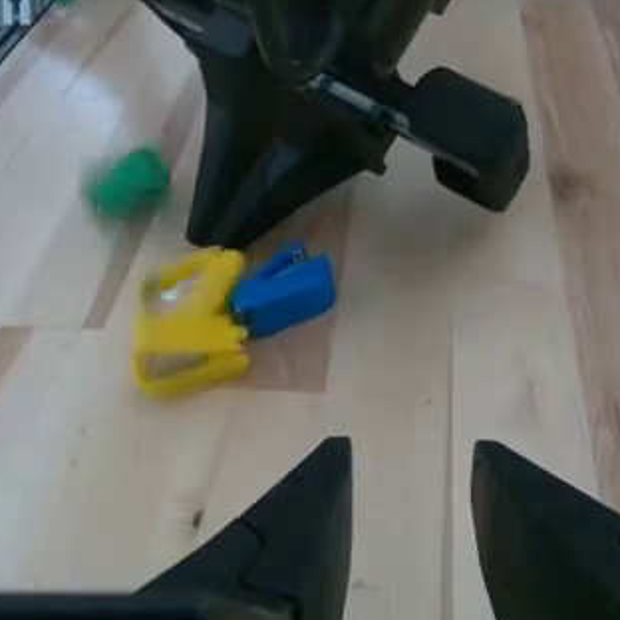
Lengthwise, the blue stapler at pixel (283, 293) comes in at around 1.6 inches.
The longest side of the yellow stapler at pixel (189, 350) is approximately 2.0 inches.
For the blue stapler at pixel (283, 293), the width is 1.0 inches.
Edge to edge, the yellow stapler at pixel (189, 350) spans 1.3 inches.
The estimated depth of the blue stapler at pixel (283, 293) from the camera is 9.2 inches.
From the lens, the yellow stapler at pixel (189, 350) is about 8.8 inches away.
